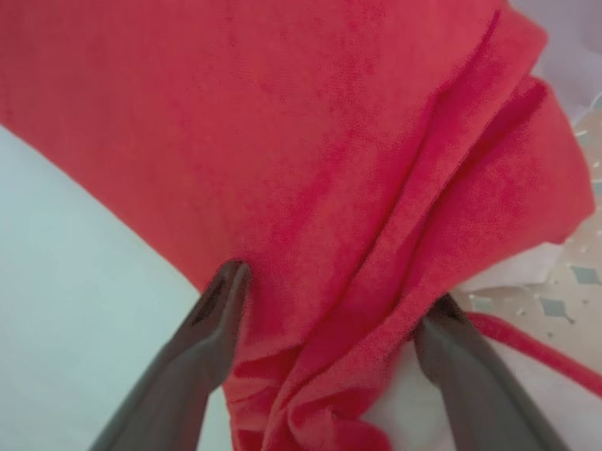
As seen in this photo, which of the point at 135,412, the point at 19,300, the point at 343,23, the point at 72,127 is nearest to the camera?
the point at 135,412

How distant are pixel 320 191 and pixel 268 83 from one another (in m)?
0.029

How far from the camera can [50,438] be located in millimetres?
141

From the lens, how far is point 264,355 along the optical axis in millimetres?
111

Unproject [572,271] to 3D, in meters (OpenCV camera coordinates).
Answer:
(0.080, 0.013, 0.107)

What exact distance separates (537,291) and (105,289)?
14.5 cm

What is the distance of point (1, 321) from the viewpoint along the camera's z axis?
13.5 centimetres

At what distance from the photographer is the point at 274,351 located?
0.358 feet

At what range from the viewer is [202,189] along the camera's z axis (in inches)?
4.31

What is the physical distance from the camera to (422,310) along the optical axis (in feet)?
0.284

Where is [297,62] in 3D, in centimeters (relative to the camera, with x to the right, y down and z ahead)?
(-0.1, -3.9, 9.2)

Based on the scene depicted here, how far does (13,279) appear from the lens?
0.435 ft

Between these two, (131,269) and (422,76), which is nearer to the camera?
(422,76)

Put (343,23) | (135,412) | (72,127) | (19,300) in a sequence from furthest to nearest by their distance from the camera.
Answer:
(19,300) > (72,127) > (343,23) > (135,412)

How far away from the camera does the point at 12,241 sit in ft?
0.423

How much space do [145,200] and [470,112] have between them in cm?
9.2

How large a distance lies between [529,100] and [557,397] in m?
0.066

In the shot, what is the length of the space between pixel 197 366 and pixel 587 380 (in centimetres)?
8.4

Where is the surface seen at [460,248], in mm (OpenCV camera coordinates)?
(36, 5, 84)

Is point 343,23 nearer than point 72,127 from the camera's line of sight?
Yes

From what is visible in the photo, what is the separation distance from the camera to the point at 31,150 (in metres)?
0.121

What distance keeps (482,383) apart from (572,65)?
0.382 feet

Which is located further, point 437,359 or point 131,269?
point 131,269
